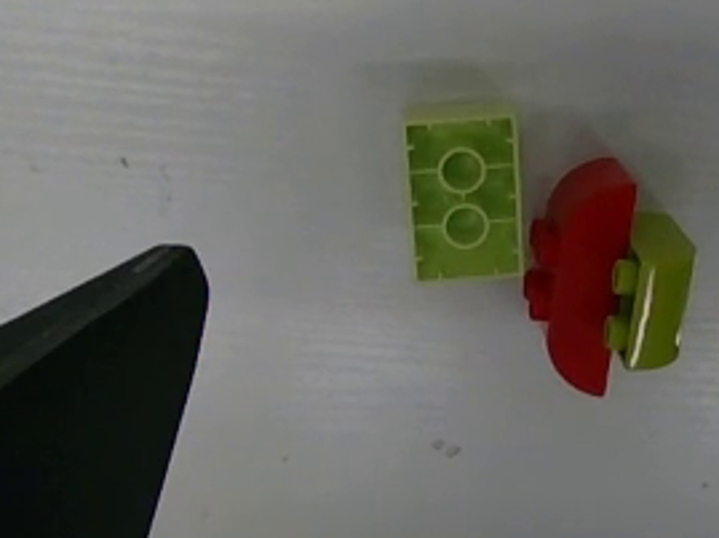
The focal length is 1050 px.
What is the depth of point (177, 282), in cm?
13.8
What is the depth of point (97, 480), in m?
0.114
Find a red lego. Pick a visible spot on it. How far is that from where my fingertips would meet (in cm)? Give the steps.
Where the fingertips would meet: pixel (467, 274), depth ≈ 14.9 cm
Red lego: pixel (578, 242), depth ≈ 28.6 cm
Ahead = object depth - fingertip depth = 28.6 - 14.9 = 13.7 cm
Right of the fingertips ≈ 2.5 cm
Down from the fingertips ≈ 0.6 cm
Straight-line distance = √(ahead² + right² + down²) = √(13.7² + 2.5² + 0.6²) = 13.9 cm
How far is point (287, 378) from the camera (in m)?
0.321
